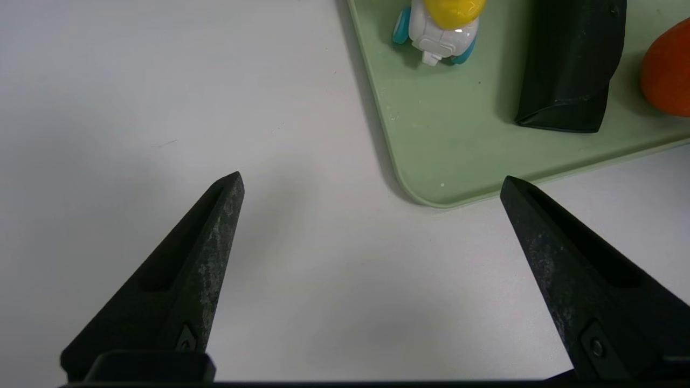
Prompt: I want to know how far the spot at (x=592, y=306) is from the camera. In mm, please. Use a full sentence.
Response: From where the picture was taken, the spot at (x=592, y=306) is about 78 mm away.

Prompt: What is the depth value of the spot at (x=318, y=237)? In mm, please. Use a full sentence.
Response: Measured from the camera, the spot at (x=318, y=237) is 242 mm away.

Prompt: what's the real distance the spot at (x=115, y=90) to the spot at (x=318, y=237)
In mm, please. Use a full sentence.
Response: From the spot at (x=115, y=90) to the spot at (x=318, y=237) it is 170 mm.

